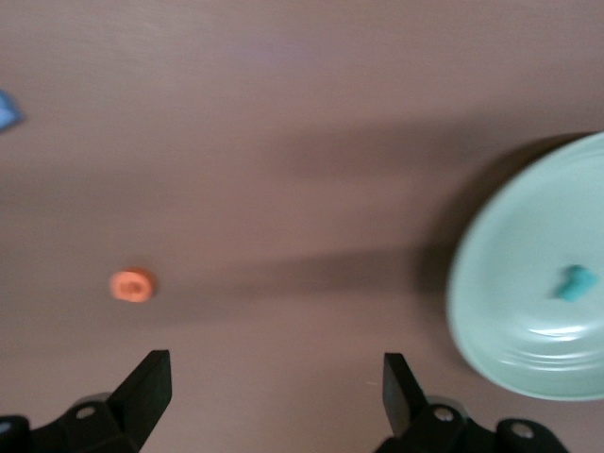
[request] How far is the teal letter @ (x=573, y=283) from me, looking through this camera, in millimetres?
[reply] 253 mm.
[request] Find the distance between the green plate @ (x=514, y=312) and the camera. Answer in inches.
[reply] 10.4 in.
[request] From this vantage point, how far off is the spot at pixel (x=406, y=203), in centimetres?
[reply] 24.1 cm.
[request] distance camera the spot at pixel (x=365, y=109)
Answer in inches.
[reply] 8.7 in.
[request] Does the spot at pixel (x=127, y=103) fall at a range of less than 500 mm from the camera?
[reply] Yes.
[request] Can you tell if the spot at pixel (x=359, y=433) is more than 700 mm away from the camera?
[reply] No.
